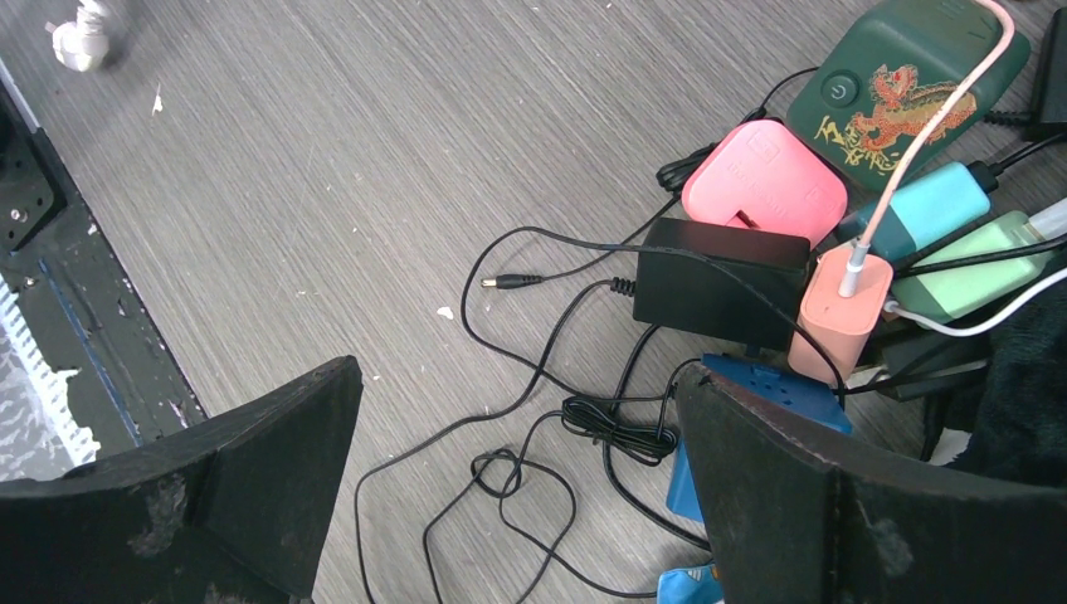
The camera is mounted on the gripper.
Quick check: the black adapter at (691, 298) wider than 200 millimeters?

No.

